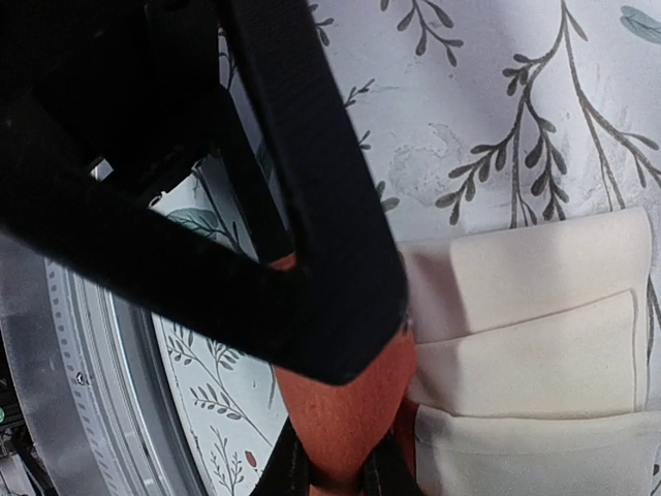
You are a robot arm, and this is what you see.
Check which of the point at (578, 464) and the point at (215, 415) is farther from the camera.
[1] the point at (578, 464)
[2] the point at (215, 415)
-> [2]
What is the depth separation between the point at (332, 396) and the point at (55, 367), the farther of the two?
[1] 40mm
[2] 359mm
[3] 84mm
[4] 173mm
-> [4]
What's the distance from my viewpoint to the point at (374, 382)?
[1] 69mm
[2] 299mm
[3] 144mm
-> [1]
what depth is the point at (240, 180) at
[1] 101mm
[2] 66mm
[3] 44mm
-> [1]
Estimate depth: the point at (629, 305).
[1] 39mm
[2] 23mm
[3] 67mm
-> [3]
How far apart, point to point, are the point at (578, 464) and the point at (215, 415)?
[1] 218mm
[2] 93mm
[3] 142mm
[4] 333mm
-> [3]
